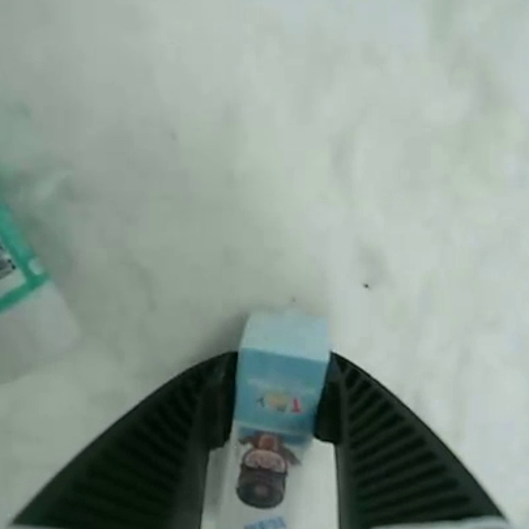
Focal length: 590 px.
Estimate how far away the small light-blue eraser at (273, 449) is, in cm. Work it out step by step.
True size ~ 1.6 cm
Edges: (231, 444), (305, 454)
Size in the image = sqrt((305 - 231)**2 + (454 - 444)**2) = 75 px
Depth = focal length * true size / size in the image = 590 * 1.6 / 75 = 12.6 cm
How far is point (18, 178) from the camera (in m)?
0.12
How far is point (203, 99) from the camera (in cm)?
11.3
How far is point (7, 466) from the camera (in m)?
0.14
